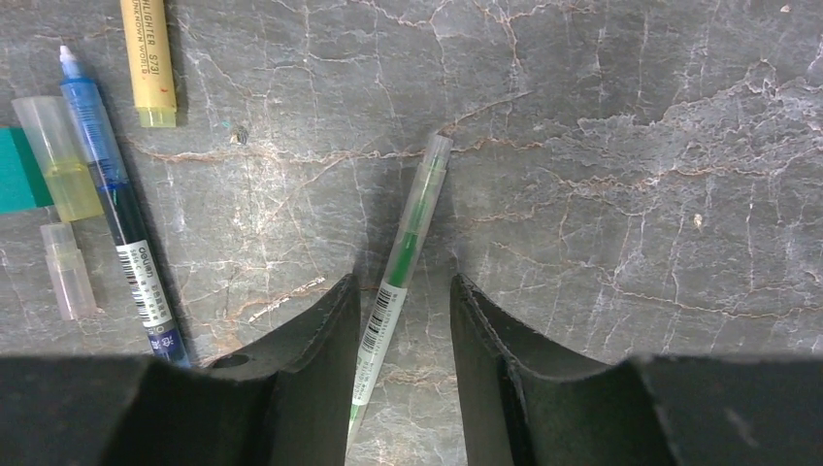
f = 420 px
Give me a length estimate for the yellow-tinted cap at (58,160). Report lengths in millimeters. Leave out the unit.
39
